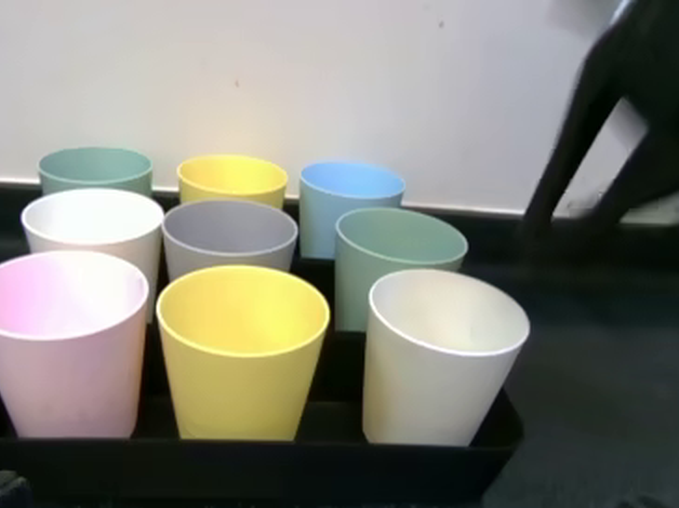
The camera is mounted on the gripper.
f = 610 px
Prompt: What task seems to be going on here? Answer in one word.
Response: Sorting

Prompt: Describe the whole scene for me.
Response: Several pastel-coloured cups stand upright in rows in a dark tray, in front of a pale wall. The surface to the right of the tray is dark and mostly clear. A blurry black shape reaches in from the upper right.

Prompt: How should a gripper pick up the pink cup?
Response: Grip it gently by the rim or sides and lift it straight up so it doesn't knock into its neighbours.

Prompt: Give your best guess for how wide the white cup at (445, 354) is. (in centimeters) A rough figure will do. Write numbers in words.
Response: six centimetres

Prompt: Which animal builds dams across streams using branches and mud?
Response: Beavers build dams across streams with branches and mud.

